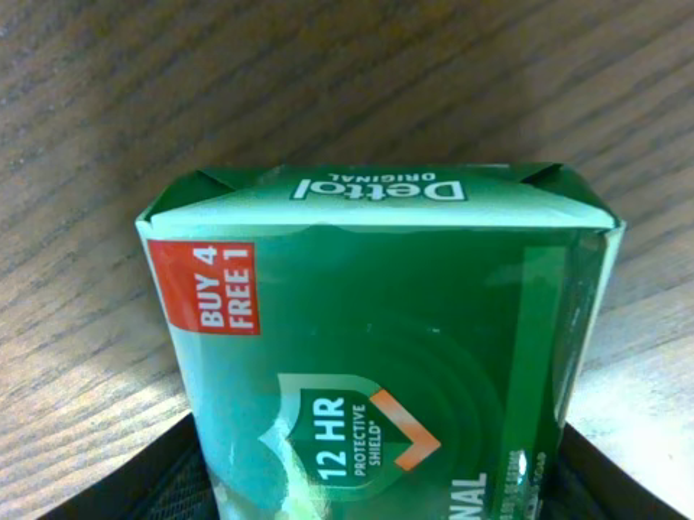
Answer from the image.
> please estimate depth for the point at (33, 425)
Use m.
It's about 0.11 meters away.
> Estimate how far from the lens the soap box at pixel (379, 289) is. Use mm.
The camera is 54 millimeters from the soap box at pixel (379, 289).
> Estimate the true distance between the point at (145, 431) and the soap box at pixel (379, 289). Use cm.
About 8 centimeters, straight-line.
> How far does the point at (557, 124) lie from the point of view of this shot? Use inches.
The camera is 3 inches from the point at (557, 124).
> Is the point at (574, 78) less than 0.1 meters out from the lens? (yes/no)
Yes
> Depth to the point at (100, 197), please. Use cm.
Close to 8 centimeters.
